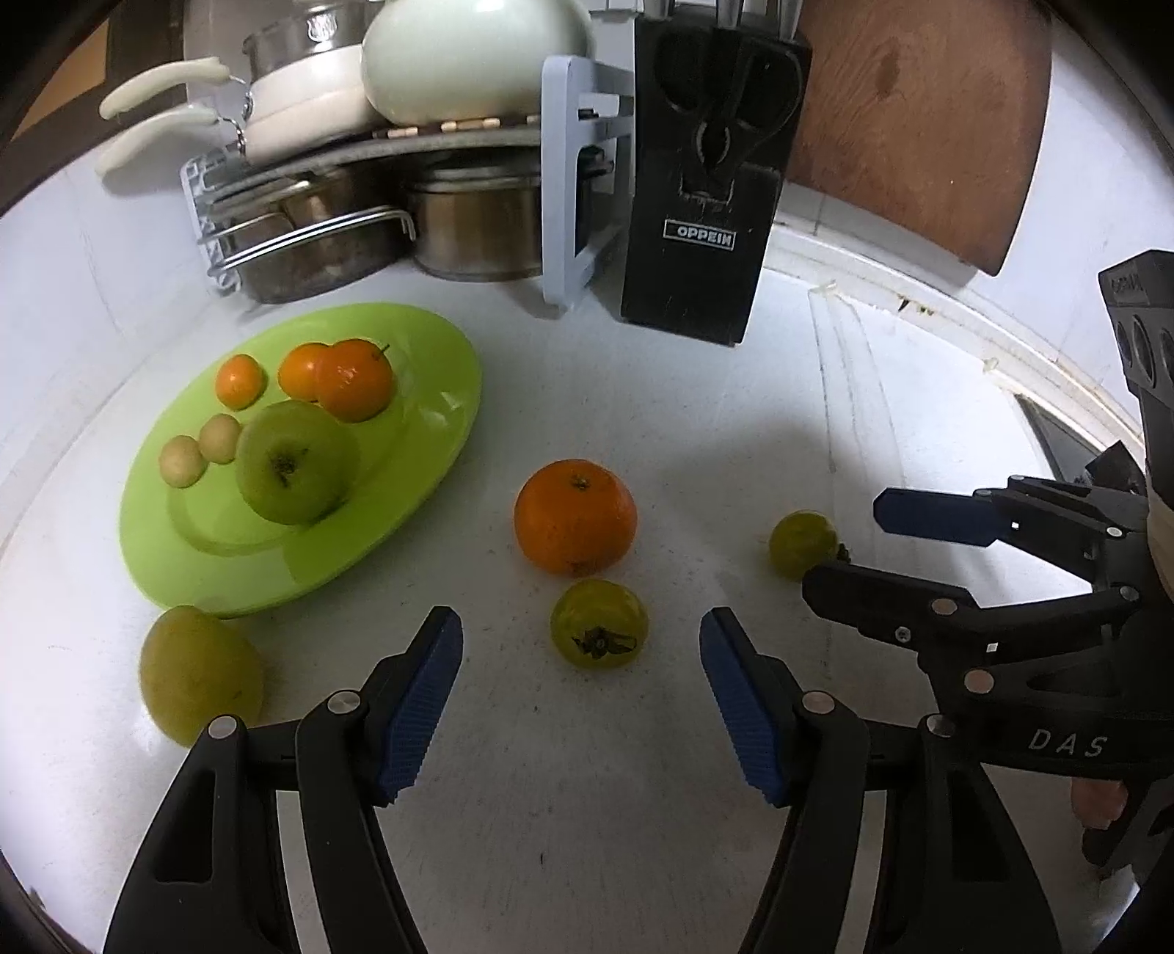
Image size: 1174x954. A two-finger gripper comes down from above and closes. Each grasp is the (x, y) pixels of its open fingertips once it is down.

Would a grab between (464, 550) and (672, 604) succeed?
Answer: No

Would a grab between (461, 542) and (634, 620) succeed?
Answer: No

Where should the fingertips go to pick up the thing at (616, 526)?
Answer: [[486, 534], [660, 542]]

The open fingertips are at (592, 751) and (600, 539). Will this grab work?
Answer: No

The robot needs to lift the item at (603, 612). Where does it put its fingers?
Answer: [[521, 621], [675, 649]]

